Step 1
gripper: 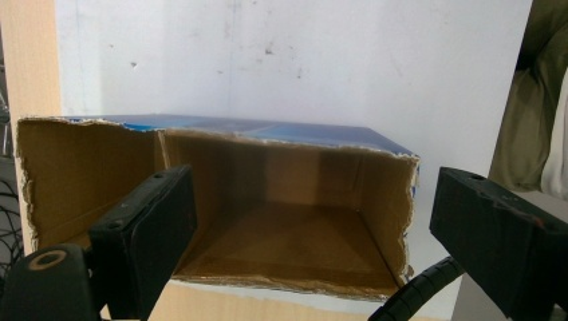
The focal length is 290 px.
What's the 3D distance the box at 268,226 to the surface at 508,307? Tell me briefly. Around 22.2 cm.
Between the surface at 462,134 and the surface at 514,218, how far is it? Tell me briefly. 29.0 cm
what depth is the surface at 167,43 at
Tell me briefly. Maybe 32.2 cm.
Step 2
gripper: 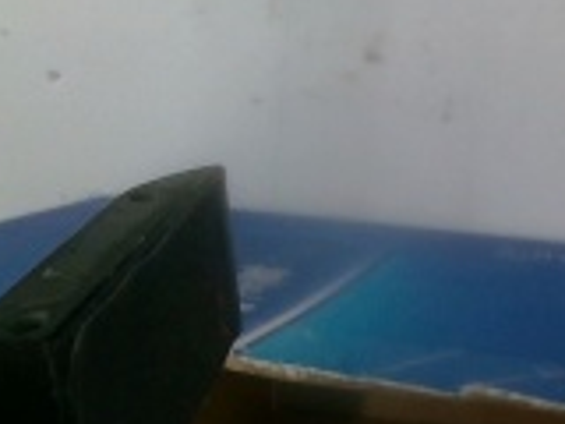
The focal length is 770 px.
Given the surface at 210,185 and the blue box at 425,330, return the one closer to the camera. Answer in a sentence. That's the surface at 210,185.
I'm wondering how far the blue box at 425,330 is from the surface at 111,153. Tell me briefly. Approximately 21.8 cm.
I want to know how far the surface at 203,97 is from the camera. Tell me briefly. Looks like 37.0 cm.
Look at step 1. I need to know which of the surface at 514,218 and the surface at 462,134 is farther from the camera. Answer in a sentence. My answer is the surface at 462,134.
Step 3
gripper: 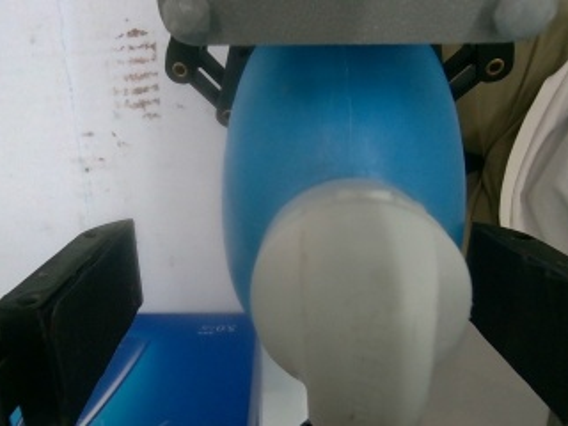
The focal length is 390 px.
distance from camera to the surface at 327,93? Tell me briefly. Estimated at 7.9 cm.
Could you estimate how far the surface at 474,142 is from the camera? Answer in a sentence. That's 45.2 cm.
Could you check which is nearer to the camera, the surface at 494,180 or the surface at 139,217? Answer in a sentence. The surface at 139,217 is closest.
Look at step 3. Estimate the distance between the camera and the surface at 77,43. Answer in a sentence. It's about 30.8 cm away.
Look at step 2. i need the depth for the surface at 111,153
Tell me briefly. Looks like 39.2 cm.
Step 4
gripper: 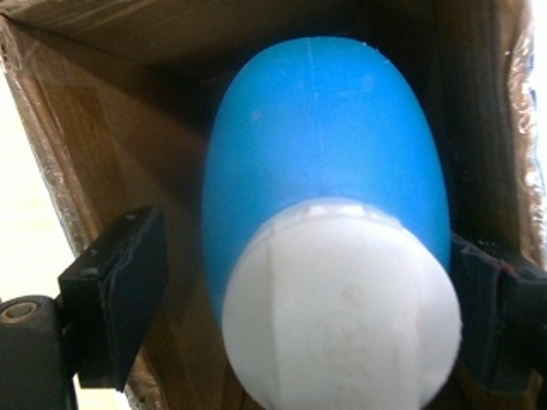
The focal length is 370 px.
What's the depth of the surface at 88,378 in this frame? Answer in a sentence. It's about 6.4 cm away.
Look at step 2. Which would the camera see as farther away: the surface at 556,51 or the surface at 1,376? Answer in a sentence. The surface at 556,51 is the farther one.
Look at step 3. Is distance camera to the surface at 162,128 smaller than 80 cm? yep
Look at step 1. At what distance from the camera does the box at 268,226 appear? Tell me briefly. Somewhere near 27.6 cm.
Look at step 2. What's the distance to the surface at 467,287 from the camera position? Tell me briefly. Looks like 26.1 cm.
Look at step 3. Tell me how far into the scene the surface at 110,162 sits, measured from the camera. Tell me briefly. 33.4 cm.
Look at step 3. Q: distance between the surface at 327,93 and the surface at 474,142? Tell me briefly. ~43.1 cm
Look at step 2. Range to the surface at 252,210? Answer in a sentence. The depth is 37.2 cm.
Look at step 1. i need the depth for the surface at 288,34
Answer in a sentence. The surface at 288,34 sits about 30.9 cm away.
